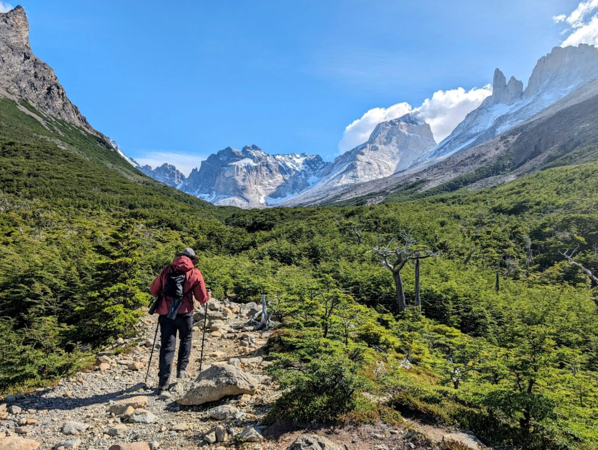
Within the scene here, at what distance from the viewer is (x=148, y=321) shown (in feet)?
34.9

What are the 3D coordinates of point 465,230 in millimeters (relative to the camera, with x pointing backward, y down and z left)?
(-41156, 724, -22975)

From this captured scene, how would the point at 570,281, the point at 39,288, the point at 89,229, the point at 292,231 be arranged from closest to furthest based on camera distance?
1. the point at 39,288
2. the point at 570,281
3. the point at 89,229
4. the point at 292,231

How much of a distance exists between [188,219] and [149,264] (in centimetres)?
3490

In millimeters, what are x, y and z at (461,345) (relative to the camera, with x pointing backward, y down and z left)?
(-8414, 3406, -4582)

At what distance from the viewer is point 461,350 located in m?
7.79

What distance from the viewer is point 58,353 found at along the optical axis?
7.19 metres

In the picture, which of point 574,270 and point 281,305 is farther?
point 574,270

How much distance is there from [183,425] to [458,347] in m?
7.51

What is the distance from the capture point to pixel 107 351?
7984mm

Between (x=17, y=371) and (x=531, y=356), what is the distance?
980 cm

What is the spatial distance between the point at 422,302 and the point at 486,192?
6895 cm

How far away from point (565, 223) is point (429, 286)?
29.3 meters

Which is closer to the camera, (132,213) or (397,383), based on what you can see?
(397,383)

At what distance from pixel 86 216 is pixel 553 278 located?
54477 mm

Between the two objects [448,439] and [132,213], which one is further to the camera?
[132,213]

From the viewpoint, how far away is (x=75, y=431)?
4238 mm

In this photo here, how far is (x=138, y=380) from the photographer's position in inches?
249

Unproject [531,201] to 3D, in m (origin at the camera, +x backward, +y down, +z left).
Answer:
(-48.47, -3.79, -37.77)

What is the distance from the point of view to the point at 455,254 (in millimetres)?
31578

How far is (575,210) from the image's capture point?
3866 centimetres

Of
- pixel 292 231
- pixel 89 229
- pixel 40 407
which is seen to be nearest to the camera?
pixel 40 407

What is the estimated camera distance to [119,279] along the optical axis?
9398mm
